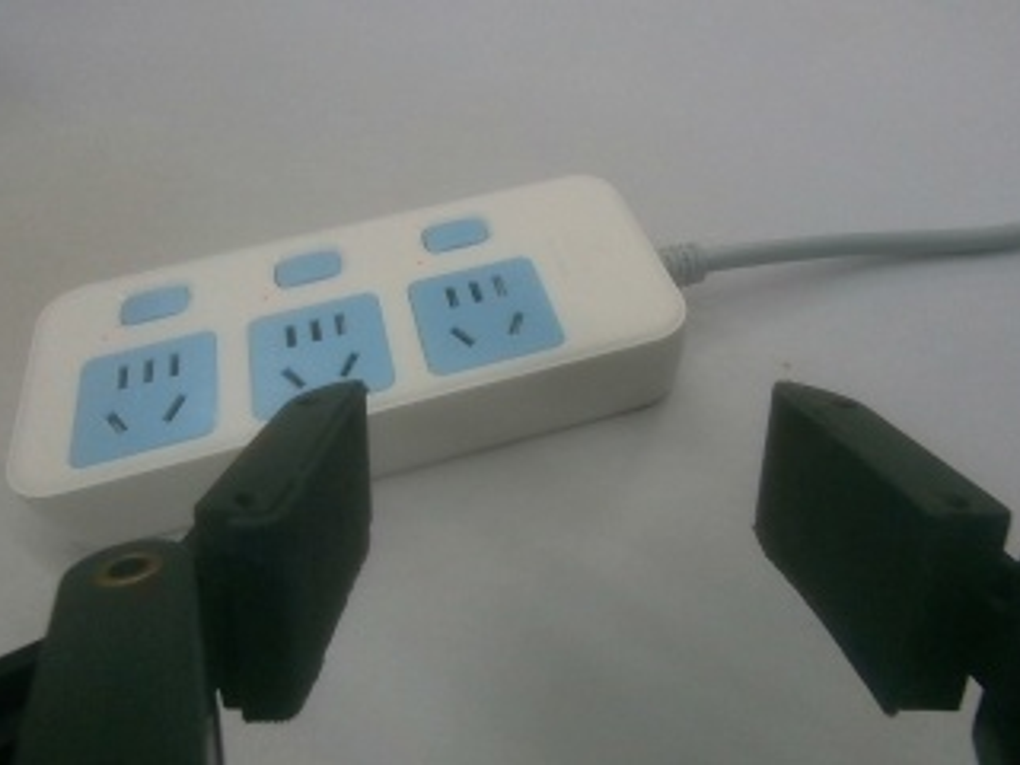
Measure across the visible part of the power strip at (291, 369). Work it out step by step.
Actual size ≈ 16.5 cm
Opposite edges: (15, 434), (670, 282)
Apparent size = √((670 − 15)² + (434 − 282)²) = 672 px
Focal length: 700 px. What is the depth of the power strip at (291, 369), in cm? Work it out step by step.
Depth = focal length × actual size / apparent size = 700 × 16.5 / 672 = 17.2 cm
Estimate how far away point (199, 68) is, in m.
0.326
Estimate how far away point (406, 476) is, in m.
0.183
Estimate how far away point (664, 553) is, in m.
0.166
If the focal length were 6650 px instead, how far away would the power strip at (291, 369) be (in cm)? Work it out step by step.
Depth = focal length × actual size / apparent size = 6650 × 16.5 / 672 = 163.3 cm
